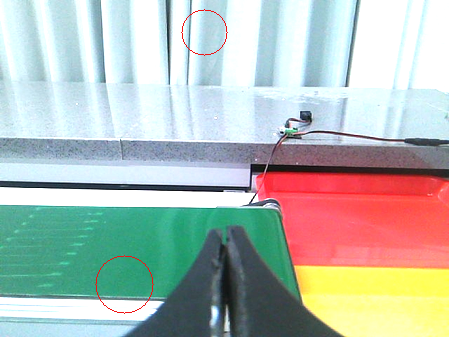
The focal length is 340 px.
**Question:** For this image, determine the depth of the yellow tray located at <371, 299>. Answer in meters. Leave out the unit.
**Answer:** 0.370

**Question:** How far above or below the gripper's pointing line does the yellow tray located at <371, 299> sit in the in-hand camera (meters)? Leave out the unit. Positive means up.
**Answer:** -0.197

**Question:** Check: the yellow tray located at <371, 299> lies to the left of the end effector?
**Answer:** No.

